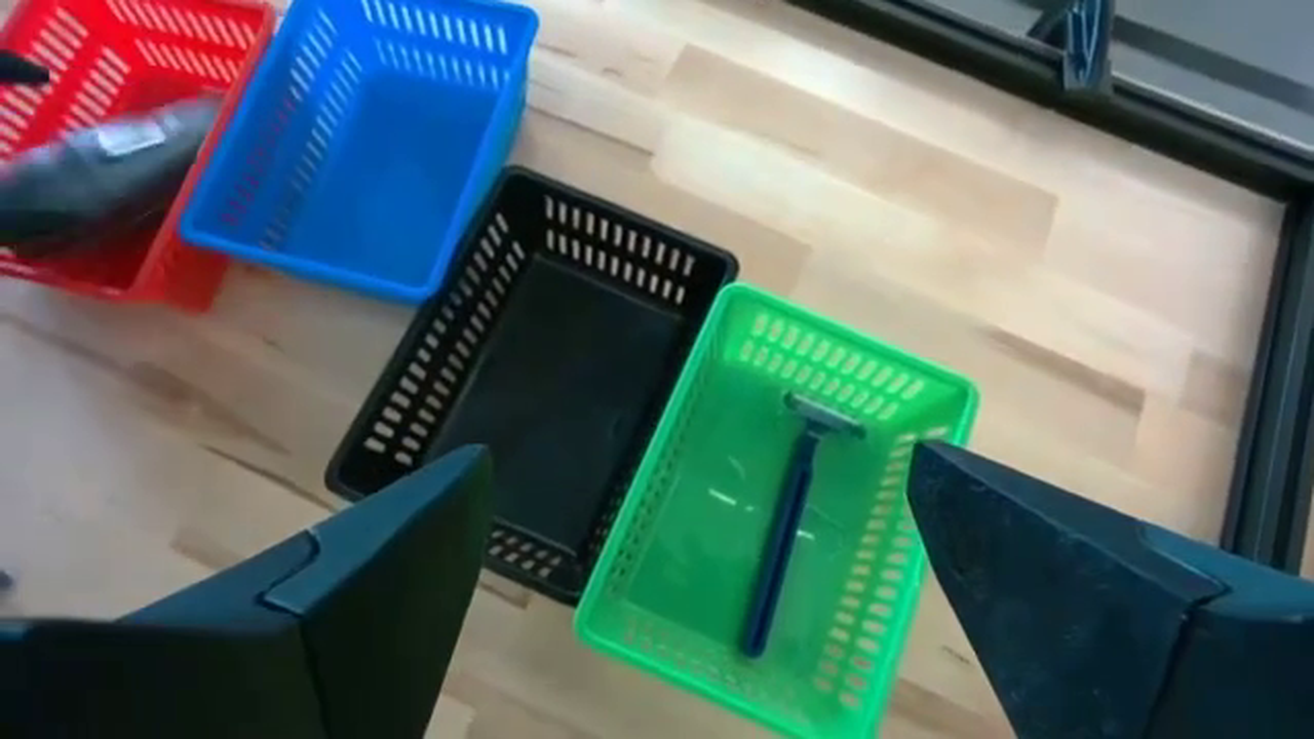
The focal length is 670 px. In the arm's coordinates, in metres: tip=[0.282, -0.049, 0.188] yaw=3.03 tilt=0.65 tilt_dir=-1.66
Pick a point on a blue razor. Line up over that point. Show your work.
Blue razor: at (791, 512)
Spot straight below the gripper: (686, 535)
Offset right in the picture ≈ 0.048 m
Offset up in the picture ≈ 0.010 m
Picture right, in the arm's axes = (cos(yaw), sin(yaw)) = (cos(3.03), sin(3.03)) = (-0.994, 0.111)
Picture up, in the arm's axes = (-sin(yaw), cos(yaw)) = (-0.111, -0.994)
Move = offset right · picture right + offset up · picture up = 0.048 · (-0.994, 0.111) + 0.010 · (-0.111, -0.994) = (-0.049, -0.005) m
Target = tip + move = (0.282, -0.049) + (-0.049, -0.005) = (0.233, -0.054) m
Length of the move = √((-0.049)² + (-0.005)²) = 0.049 m
Lined up before moving (within 0.02 m)? 0.049 ≥ 0.02, so no
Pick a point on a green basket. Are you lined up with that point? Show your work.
Green basket: at (902, 411)
Spot straight below the gripper: (686, 535)
Offset right in the picture ≈ 0.098 m
Offset up in the picture ≈ 0.053 m
Picture right, in the arm's axes = (cos(yaw), sin(yaw)) = (cos(3.03), sin(3.03)) = (-0.994, 0.111)
Picture up, in the arm's axes = (-sin(yaw), cos(yaw)) = (-0.111, -0.994)
Move = offset right · picture right + offset up · picture up = 0.098 · (-0.994, 0.111) + 0.053 · (-0.111, -0.994) = (-0.103, -0.042) m
Target = tip + move = (0.282, -0.049) + (-0.103, -0.042) = (0.179, -0.091) m
Length of the move = √((-0.103)² + (-0.042)²) = 0.111 m
Lined up (within 0.02 m)? 0.111 ≥ 0.02, so no
